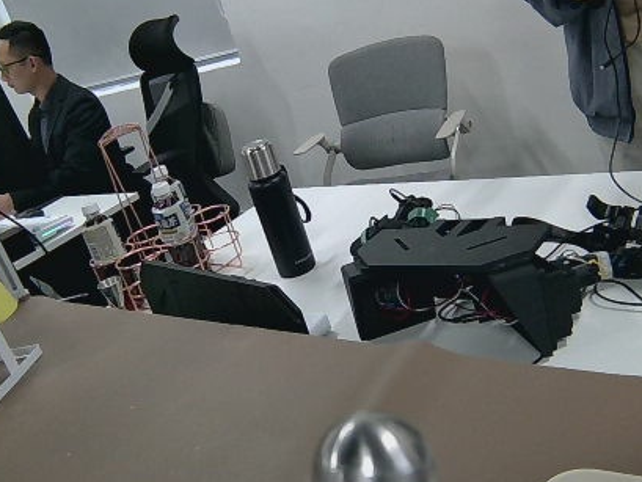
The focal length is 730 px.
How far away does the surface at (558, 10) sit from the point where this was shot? 1.46 metres.
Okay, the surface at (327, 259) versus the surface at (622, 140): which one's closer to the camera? The surface at (327, 259).
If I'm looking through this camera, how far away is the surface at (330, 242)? 1.38 metres.
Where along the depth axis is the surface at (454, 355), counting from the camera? 0.73 metres.
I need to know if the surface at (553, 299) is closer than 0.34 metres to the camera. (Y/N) N.
